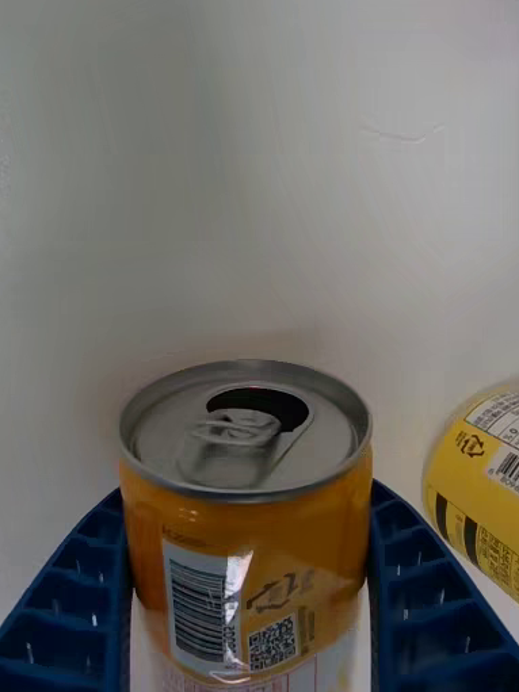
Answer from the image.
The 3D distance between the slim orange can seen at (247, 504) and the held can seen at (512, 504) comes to 10.0 cm.
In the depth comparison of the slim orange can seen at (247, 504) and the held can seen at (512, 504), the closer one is the slim orange can.
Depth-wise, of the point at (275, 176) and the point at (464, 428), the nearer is the point at (275, 176).
